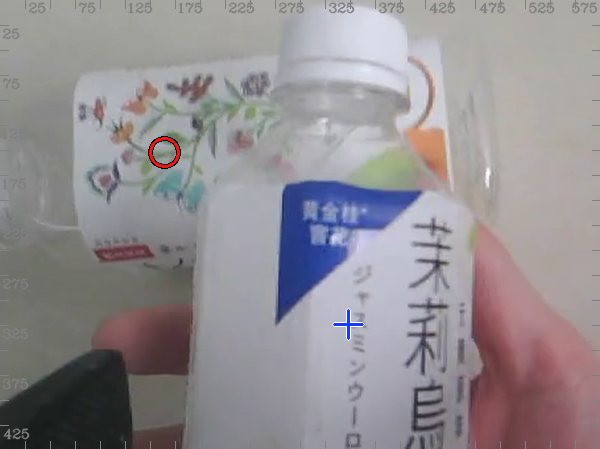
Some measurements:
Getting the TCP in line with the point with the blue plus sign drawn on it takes 1 cm left and 2 cm up.
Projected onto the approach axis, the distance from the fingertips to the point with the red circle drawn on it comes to 9 cm.
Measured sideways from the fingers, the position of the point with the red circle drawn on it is 7 cm left.
